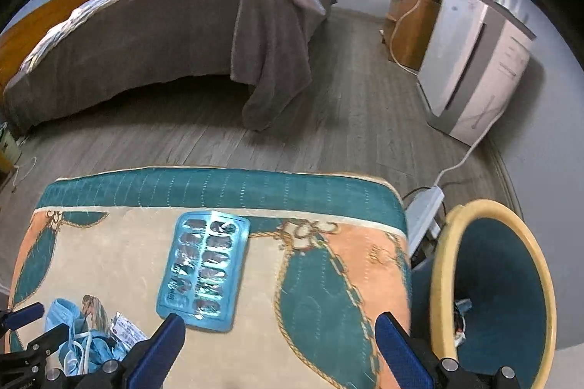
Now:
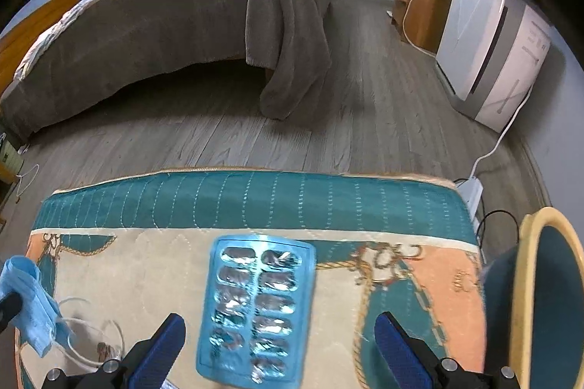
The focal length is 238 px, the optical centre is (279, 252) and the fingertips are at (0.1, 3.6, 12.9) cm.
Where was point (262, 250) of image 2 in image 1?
[211, 221]
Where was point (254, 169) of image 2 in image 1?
[219, 168]
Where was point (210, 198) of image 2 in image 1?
[180, 186]
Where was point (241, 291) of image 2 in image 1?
[193, 249]
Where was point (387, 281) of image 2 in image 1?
[305, 249]
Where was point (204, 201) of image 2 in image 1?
[176, 188]
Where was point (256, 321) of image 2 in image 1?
[202, 271]
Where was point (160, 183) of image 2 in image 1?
[146, 175]
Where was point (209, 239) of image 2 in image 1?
[176, 214]
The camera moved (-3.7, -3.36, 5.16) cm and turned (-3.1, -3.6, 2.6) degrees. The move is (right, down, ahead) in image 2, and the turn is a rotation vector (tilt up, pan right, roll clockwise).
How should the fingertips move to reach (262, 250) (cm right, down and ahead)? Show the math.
Same point in image 1: (211, 221)
Lens distortion: small
Corrected for the turn = (211, 221) rotated by (3.1, 3.6, -2.6) degrees = (225, 211)
Disparity in y = 211 − 250 = -39 px
Pixels from centre = 211 − 252 = -41 px
Depth = (focal length × move down − pixels from centre × move ahead) / disparity = (238 × (-3.36) − (-41) × 5.16) / (-39) = (-799.68 − (-211.56)) / (-39) = -588.12 / (-39) = 15.1 cm
Right of the camera = (x − centre x) × depth / focal length = (262 − 279) × 15.1 / 238 = -1.1 cm
Down from the camera = (y − centre y) × depth / focal length = (250 − 252) × 15.1 / 238 = -0.1 cm
Offset = (right, down, depth) − fingertips = (-1.1, -0.1, 15.1) − (0.1, 3.6, 12.9) = (-1.2, -3.7, 2.2) cm
Is that point where the fingertips would close? no
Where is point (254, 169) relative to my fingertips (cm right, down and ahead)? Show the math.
Same point in image 1: (219, 168)
Lens distortion: too large to triangulate
Depth by eye ≈ 17.7 cm
Right of the camera ≈ -2.0 cm
Down from the camera ≈ -6.4 cm
Offset = (right, down, depth) − fingertips = (-2.0, -6.4, 17.7) − (0.1, 3.6, 12.9) = (-2.1, -10.0, 4.8) cm
Is that point where the fingertips would close? no
